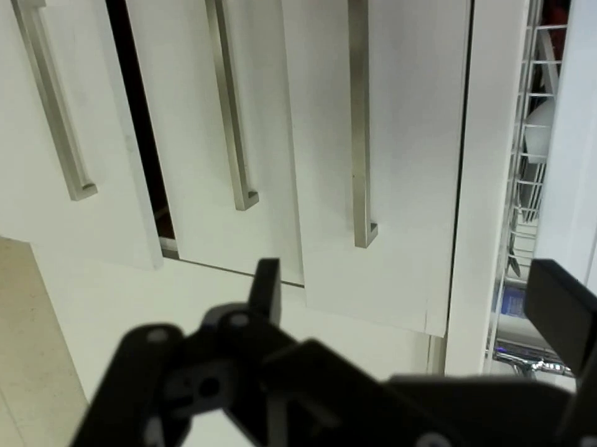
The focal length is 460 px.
The estimated depth of the long bar handle @ (359, 123) from the camera is 394 mm.
The surface at (84, 155) is at a depth of 660 mm.
Of the topmost drawer @ (412, 155) and the surface at (17, 25), the one sitting further away is the surface at (17, 25).
A string stretched from the long bar handle @ (359, 123) to the topmost drawer @ (412, 155) would measure 59 mm.
Seen from the camera, the surface at (321, 300) lies at a depth of 550 mm.
From the camera, the surface at (5, 275) is more distant than the surface at (588, 275) by 483 mm.
